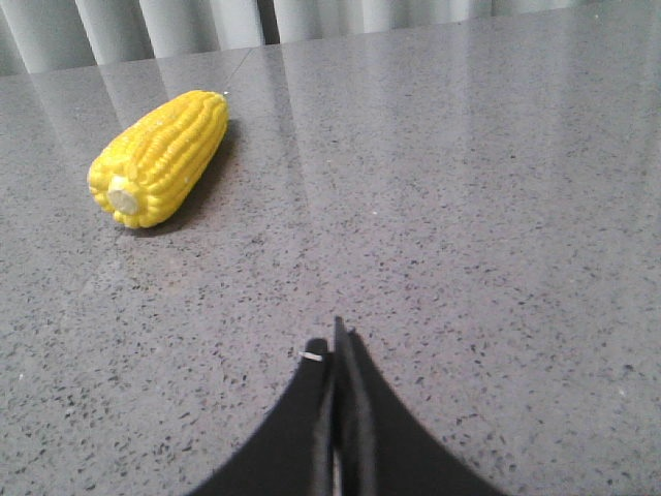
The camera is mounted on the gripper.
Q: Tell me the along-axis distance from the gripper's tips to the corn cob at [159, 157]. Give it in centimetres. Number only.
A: 18.5
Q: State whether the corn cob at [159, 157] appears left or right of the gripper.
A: left
